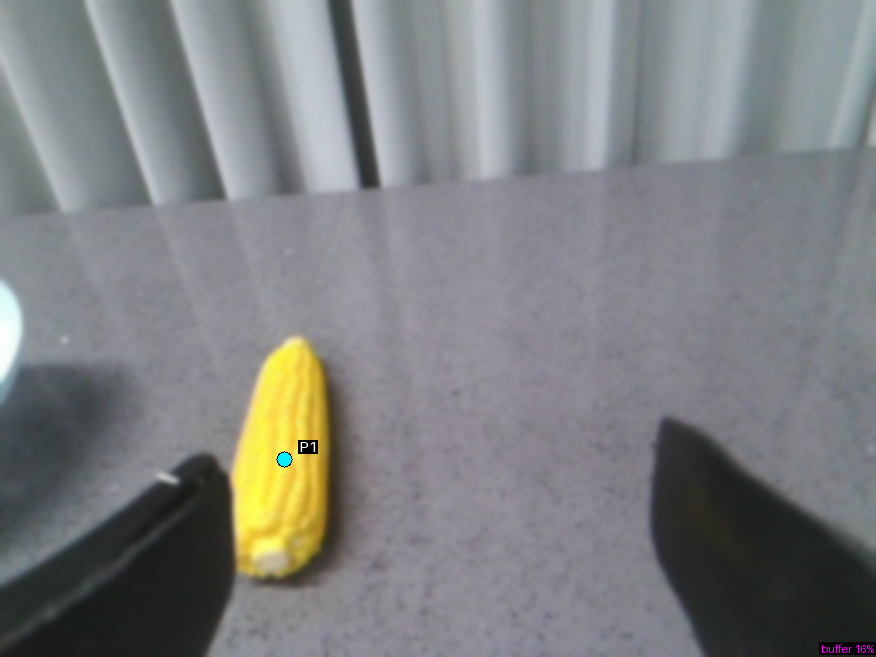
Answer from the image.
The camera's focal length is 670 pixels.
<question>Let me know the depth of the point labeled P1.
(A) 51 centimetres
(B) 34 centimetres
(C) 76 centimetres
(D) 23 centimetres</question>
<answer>B</answer>
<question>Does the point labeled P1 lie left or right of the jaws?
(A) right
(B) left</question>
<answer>B</answer>
